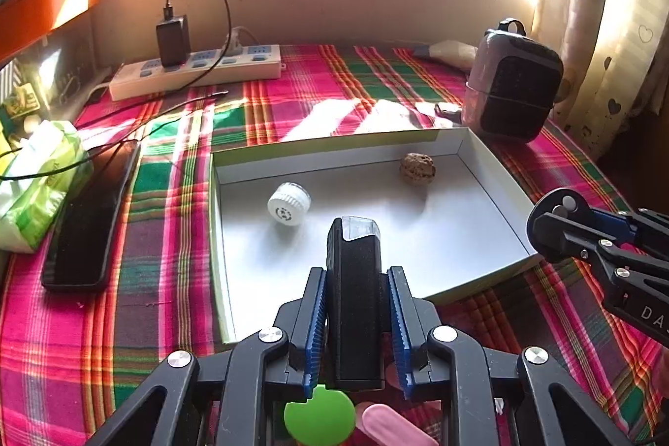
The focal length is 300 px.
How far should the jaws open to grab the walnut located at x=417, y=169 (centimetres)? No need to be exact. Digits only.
3
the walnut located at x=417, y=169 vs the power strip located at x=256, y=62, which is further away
power strip
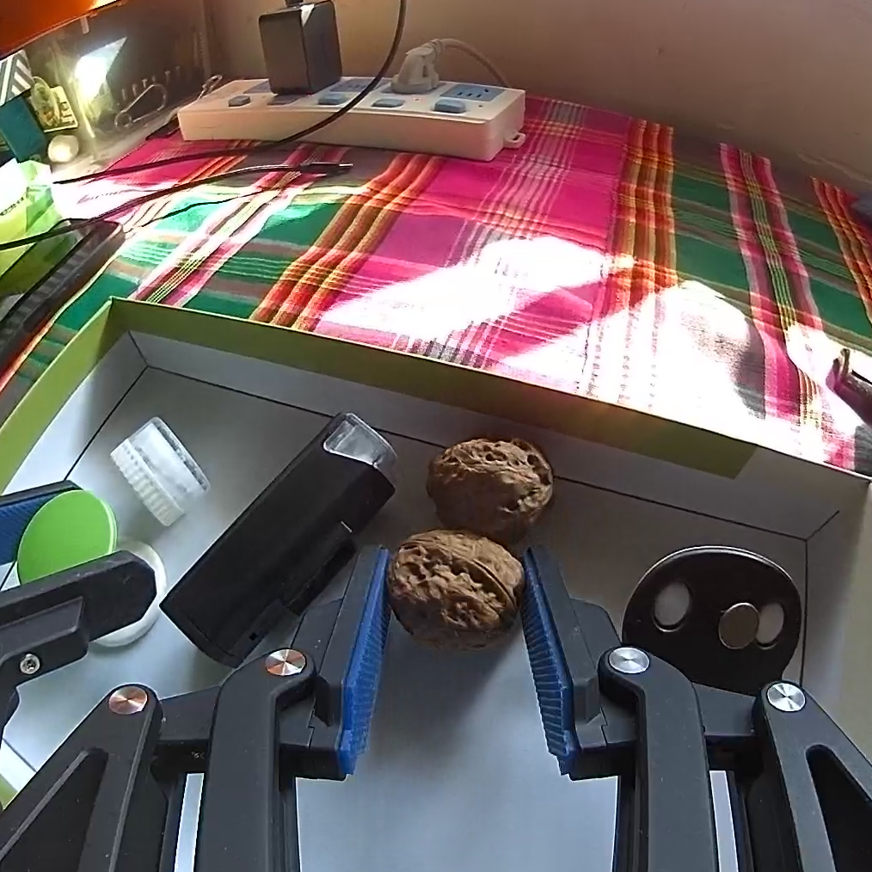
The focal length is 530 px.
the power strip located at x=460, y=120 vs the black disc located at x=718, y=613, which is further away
power strip
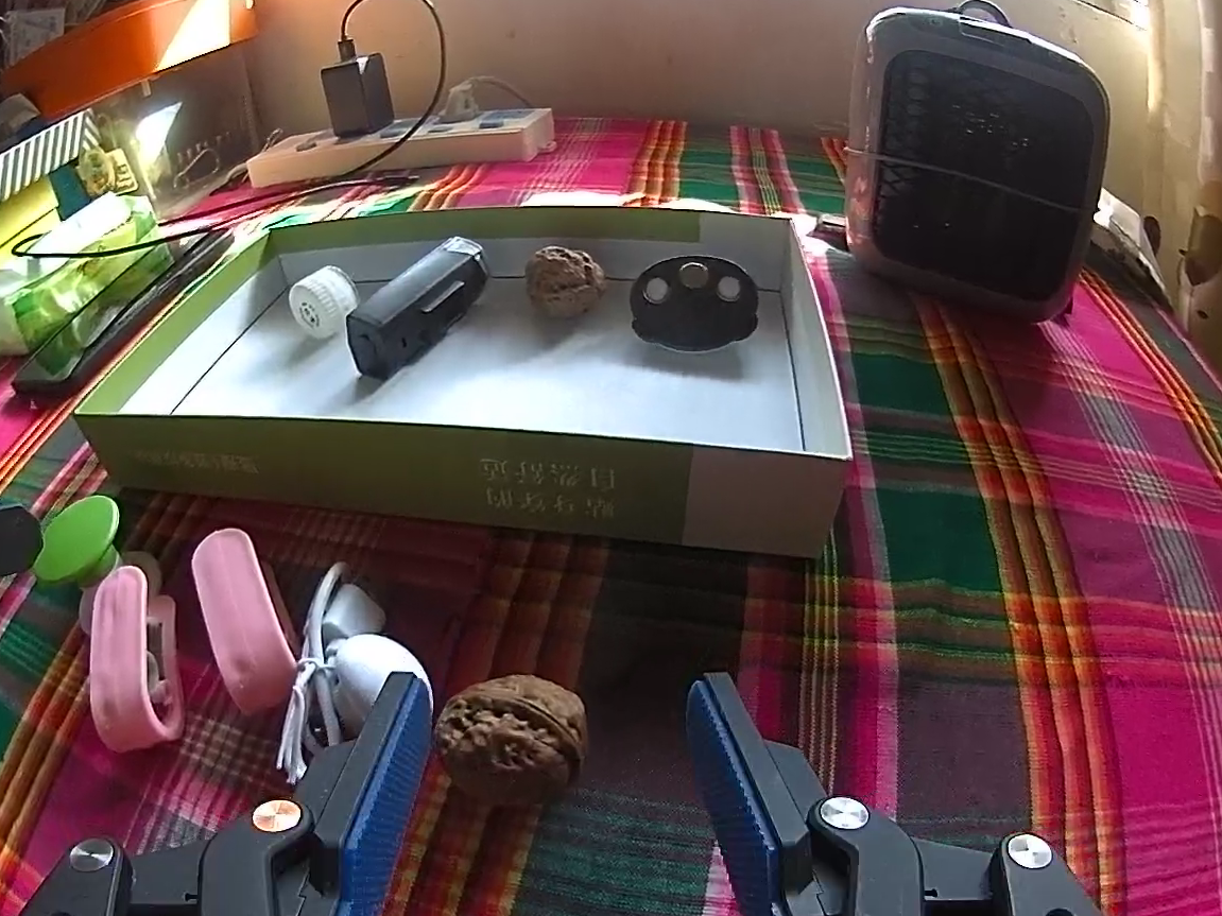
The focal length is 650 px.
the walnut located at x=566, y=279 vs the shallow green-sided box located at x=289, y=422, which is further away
walnut
